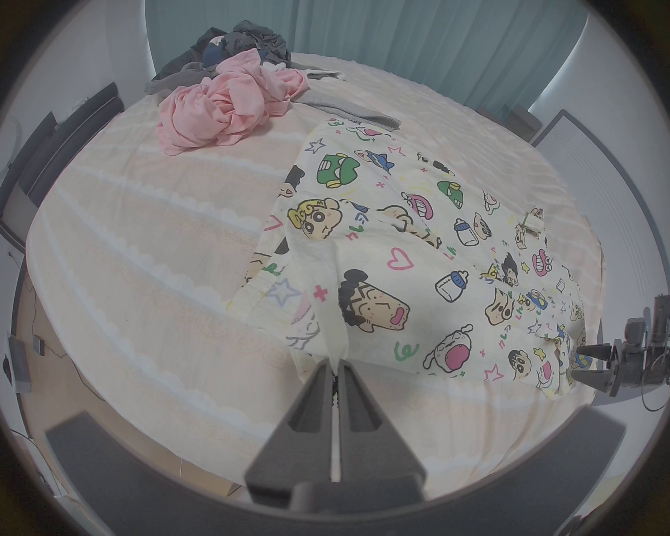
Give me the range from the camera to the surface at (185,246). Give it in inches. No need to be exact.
6 inches.
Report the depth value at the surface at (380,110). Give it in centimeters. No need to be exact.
31 centimeters.
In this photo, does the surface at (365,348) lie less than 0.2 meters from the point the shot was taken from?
Yes.
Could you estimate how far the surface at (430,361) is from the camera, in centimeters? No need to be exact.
12 centimeters.
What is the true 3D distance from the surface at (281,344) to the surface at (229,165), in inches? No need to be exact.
9 inches.
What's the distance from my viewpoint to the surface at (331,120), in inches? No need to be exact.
9 inches.
